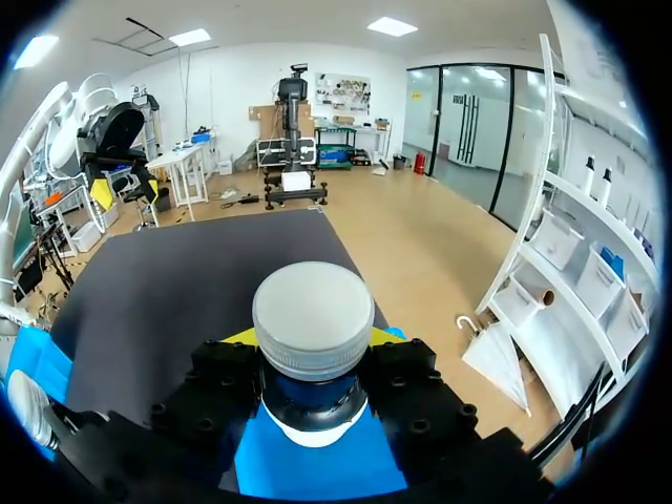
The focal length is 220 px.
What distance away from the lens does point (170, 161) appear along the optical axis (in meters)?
1.563

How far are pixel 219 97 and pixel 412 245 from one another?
148.66 inches

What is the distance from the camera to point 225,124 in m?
3.190

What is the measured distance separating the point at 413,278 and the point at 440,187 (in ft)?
8.095

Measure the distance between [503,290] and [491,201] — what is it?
2206 millimetres

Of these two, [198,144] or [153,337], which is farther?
[198,144]

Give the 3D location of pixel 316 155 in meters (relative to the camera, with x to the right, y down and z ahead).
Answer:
(-0.123, -1.505, 3.507)

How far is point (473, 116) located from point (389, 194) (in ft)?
6.625

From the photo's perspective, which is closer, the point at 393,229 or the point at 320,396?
the point at 320,396

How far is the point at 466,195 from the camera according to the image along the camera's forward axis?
3010mm

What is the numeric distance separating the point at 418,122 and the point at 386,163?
1211mm

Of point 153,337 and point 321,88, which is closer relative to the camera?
point 153,337

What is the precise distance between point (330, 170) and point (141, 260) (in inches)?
137.67

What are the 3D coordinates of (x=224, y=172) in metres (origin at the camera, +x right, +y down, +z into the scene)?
(-1.712, -1.258, 3.402)

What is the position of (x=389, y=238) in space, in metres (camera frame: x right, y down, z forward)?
(0.581, -0.063, 1.933)

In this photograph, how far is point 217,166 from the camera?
3.358 metres

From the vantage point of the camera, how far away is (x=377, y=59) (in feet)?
10.228

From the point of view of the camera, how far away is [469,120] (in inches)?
99.10

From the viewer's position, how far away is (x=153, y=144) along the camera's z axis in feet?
9.100

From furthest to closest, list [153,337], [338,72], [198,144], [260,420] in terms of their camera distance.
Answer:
[338,72], [198,144], [153,337], [260,420]

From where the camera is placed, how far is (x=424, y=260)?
1.679 meters

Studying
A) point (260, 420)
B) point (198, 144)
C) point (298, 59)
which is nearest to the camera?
point (260, 420)

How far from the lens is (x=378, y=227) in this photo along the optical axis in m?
2.099
